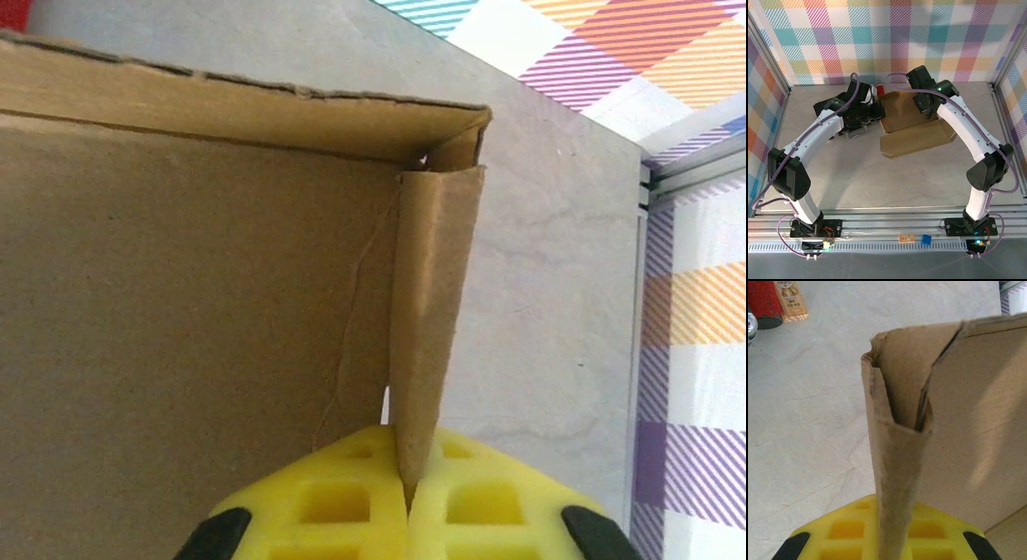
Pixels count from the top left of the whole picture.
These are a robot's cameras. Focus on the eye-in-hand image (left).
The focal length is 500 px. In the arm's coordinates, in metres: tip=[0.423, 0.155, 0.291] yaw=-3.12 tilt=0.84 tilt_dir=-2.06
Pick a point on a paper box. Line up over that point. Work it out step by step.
Paper box: pixel (188, 292)
Where the gripper would land: (209, 411)
Gap right in the picture ≈ -0.037 m
Gap up in the picture ≈ 0.033 m
Picture right, in the arm's axes = (cos(yaw), sin(yaw)) = (cos(-3.12), sin(-3.12)) = (-1.000, -0.022)
Picture up, in the arm's axes = (-sin(yaw), cos(yaw)) = (0.022, -1.000)
Move = gap right × picture right + gap up × picture up = -0.037 × (-1.000, -0.022) + 0.033 × (0.022, -1.000) = (0.038, -0.032) m
Target = tip + move = (0.423, 0.155) + (0.038, -0.032) = (0.461, 0.123) m
Distance to move = √(0.038² + (-0.032)²) = 0.050 m
Lined up to begin with (within 0.02 m)? 0.050 ≥ 0.02, so no
